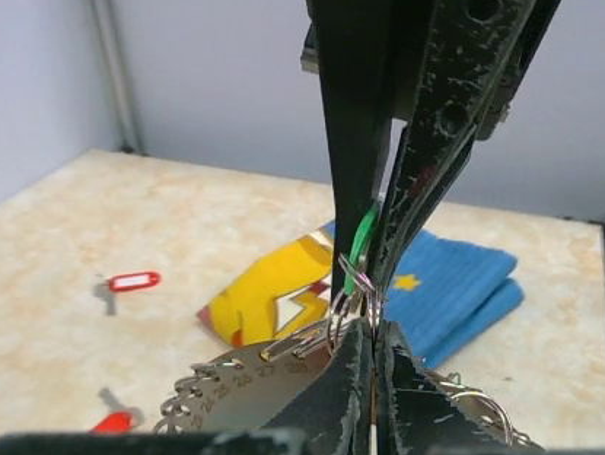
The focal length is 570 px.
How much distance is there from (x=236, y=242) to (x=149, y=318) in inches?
5.52

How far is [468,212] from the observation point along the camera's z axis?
2.213 ft

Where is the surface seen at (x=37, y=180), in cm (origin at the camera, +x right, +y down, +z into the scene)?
(-34.2, -6.0, 79.0)

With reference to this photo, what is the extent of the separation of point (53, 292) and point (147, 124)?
398 millimetres

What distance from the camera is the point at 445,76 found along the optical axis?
144 mm

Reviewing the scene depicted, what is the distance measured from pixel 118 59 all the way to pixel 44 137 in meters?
0.158

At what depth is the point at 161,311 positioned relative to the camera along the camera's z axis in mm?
543

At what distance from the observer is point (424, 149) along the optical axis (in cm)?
15.9

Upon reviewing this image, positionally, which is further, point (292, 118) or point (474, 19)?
point (292, 118)

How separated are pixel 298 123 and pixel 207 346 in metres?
0.404

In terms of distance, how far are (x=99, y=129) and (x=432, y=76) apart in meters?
0.816

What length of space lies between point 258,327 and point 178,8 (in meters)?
0.504

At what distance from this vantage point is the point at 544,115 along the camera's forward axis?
2.216 ft

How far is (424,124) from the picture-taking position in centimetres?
15.5

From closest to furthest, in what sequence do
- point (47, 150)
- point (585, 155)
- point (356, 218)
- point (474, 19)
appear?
point (474, 19) → point (356, 218) → point (585, 155) → point (47, 150)

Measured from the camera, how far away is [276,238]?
25.36 inches

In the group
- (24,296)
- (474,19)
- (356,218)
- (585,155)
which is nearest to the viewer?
(474,19)

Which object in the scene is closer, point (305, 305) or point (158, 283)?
point (305, 305)

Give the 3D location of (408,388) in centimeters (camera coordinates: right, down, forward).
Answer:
(1.9, 2.8, 9.7)

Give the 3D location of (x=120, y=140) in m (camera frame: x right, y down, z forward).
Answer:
(-0.276, -0.131, 0.922)

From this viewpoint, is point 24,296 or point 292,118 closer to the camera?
point 24,296

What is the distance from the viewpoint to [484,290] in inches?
19.35

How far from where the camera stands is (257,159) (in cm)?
86.5
